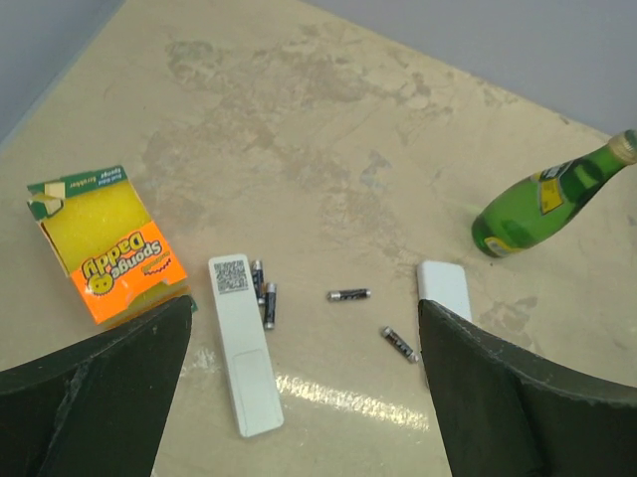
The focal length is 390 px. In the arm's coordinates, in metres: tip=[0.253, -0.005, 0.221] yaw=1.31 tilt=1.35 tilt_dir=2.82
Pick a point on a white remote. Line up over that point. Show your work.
White remote: pixel (251, 375)
Going straight down, the gripper lands at: (246, 381)
Gap right in the picture: about 0.003 m
Gap up in the picture: about 0.005 m
Picture right, in the arm's axes = (cos(yaw), sin(yaw)) = (cos(1.31), sin(1.31)) = (0.258, 0.966)
Picture up, in the arm's axes = (-sin(yaw), cos(yaw)) = (-0.966, 0.258)
Move = gap right * picture right + gap up * picture up = 0.003 * (0.258, 0.966) + 0.005 * (-0.966, 0.258) = (-0.004, 0.004) m
New position = tip + move = (0.253, -0.005) + (-0.004, 0.004) = (0.249, -0.001) m
Distance to move = sqrt((-0.004)^2 + 0.004^2) = 0.006 m
Lined up to begin with (within 0.02 m)? 0.006 < 0.02, so yes
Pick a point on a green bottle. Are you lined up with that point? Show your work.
Green bottle: pixel (544, 201)
Going straight down, the gripper lands at: (246, 381)
Gap right in the picture: about 0.262 m
Gap up in the picture: about 0.163 m
Picture right, in the arm's axes = (cos(yaw), sin(yaw)) = (cos(1.31), sin(1.31)) = (0.258, 0.966)
Picture up, in the arm's axes = (-sin(yaw), cos(yaw)) = (-0.966, 0.258)
Move = gap right * picture right + gap up * picture up = 0.262 * (0.258, 0.966) + 0.163 * (-0.966, 0.258) = (-0.090, 0.295) m
New position = tip + move = (0.253, -0.005) + (-0.090, 0.295) = (0.163, 0.290) m
Distance to move = sqrt((-0.090)^2 + 0.295^2) = 0.308 m
Lined up (within 0.02 m)? 0.308 >= 0.02, so no
